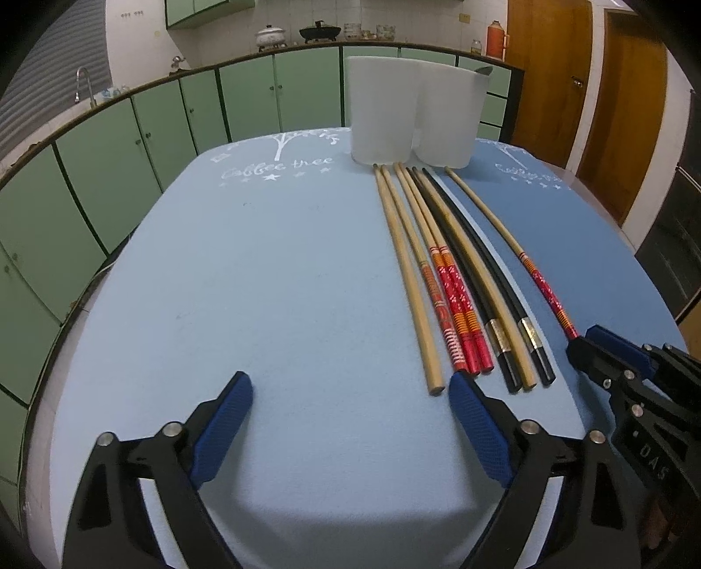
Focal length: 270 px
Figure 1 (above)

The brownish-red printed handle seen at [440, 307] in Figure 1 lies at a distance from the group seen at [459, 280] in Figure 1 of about 2.6 centimeters.
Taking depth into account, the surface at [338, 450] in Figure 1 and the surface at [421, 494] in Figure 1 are 4.0 centimeters apart.
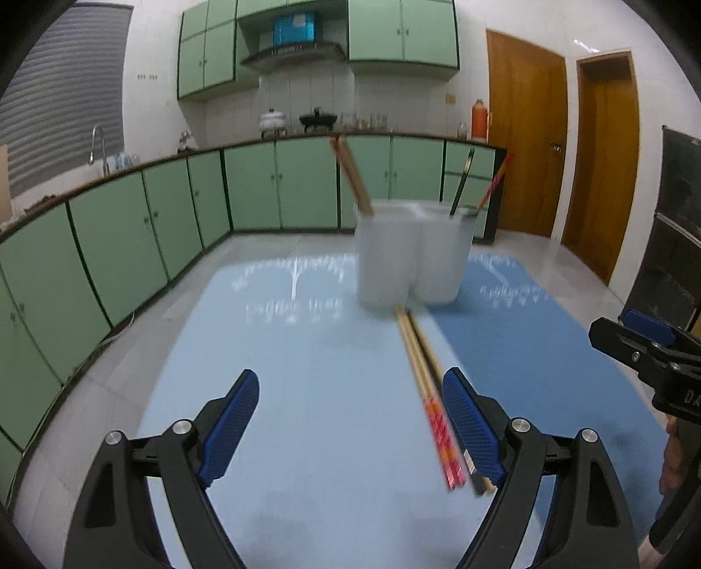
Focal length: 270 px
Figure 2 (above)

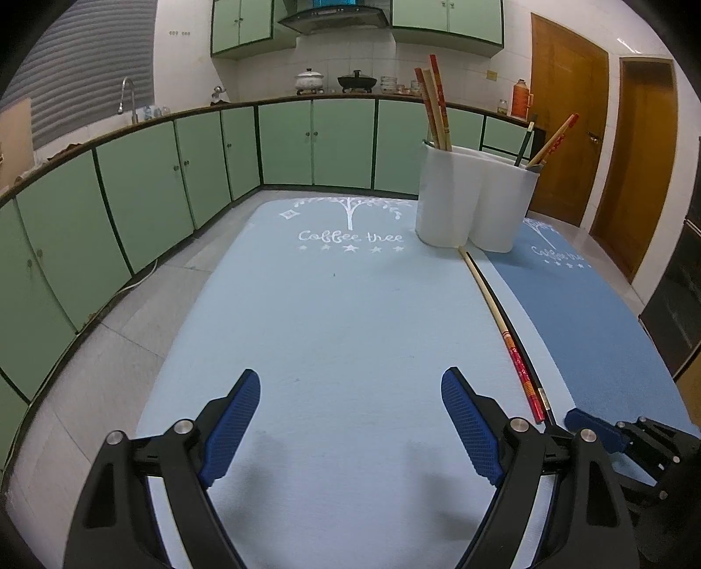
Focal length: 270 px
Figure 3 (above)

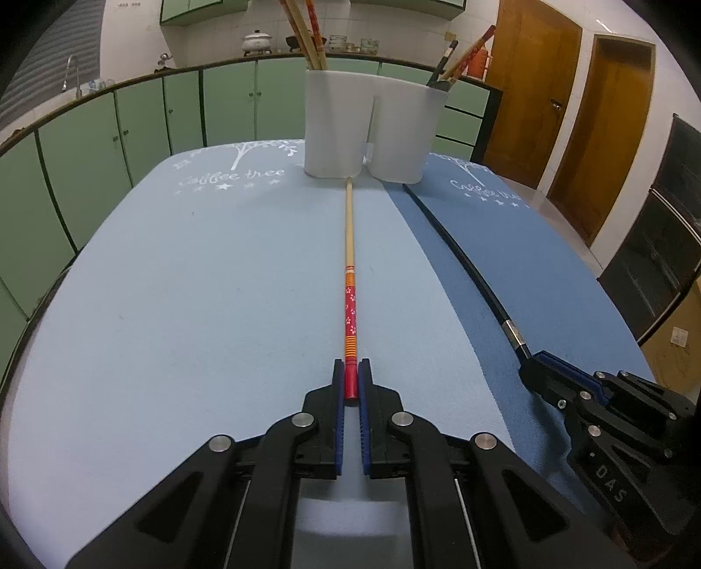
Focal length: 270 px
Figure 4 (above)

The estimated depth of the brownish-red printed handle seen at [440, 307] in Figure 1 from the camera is 13.9 centimeters.
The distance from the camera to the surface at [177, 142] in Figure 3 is 102.8 centimeters.
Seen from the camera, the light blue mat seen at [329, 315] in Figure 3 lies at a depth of 22.5 centimeters.
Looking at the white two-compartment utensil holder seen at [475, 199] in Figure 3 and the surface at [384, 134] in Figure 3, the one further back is the surface at [384, 134] in Figure 3.
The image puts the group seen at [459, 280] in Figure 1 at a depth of 15.1 centimeters.
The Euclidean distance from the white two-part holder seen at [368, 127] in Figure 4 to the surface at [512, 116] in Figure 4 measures 247.2 centimeters.
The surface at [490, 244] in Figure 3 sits 32.0 centimeters from the camera.
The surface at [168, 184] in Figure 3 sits 107.6 centimeters from the camera.
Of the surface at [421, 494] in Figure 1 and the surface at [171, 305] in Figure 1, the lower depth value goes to the surface at [421, 494] in Figure 1.
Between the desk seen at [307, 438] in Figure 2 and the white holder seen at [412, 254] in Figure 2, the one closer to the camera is the desk.
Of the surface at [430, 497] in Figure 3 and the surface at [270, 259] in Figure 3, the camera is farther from the surface at [270, 259] in Figure 3.
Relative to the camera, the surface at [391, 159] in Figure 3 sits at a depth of 169.5 centimeters.
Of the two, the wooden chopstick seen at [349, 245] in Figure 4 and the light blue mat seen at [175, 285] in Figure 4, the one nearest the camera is the light blue mat.
